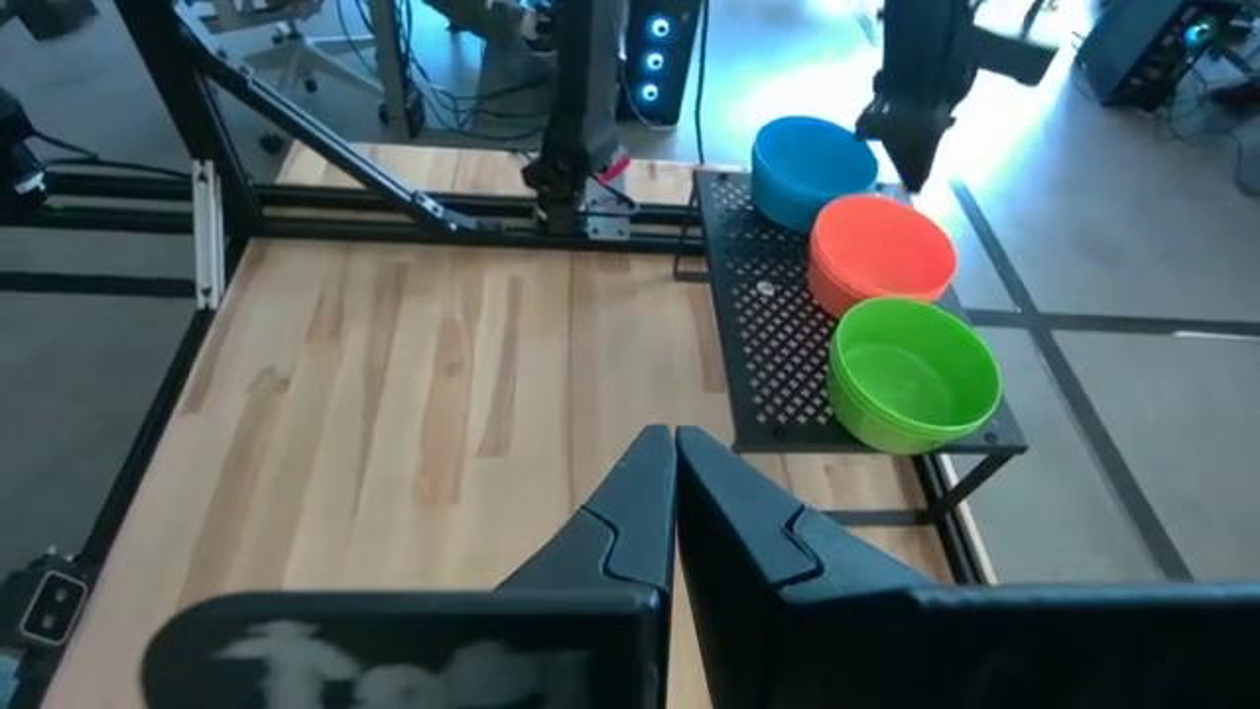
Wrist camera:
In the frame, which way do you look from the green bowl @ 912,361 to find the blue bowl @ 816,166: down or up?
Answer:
Up
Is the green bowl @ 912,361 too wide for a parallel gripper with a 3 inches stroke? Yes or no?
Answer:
Yes
